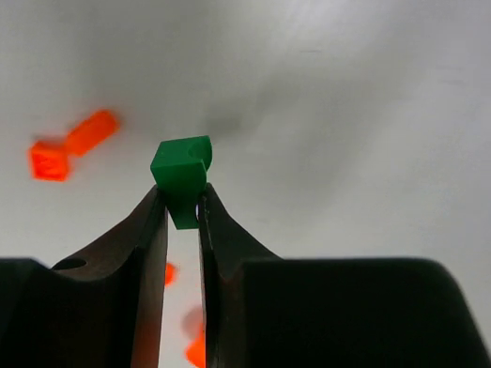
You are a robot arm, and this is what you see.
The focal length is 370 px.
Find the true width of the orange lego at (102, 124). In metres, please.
0.011 metres
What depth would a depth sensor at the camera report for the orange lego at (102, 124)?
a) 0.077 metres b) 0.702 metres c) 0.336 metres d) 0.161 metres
d
